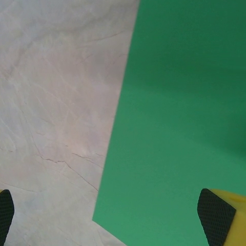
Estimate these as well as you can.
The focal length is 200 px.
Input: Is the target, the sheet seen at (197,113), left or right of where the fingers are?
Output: Right for the sheet seen at (197,113).
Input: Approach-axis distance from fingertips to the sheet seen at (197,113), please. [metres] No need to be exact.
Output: The sheet seen at (197,113) is 0.04m ahead.
